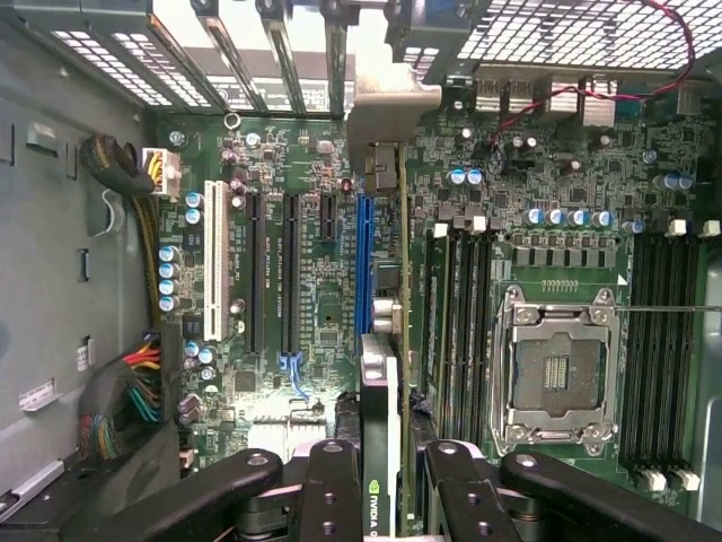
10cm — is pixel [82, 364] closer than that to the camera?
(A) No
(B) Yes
A

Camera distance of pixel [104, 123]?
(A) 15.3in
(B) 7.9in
B

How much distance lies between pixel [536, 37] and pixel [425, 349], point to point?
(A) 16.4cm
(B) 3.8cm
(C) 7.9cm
A

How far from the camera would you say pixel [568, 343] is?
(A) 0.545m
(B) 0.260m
B

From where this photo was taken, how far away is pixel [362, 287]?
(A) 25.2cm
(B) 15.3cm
A

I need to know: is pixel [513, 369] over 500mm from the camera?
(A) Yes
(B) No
B

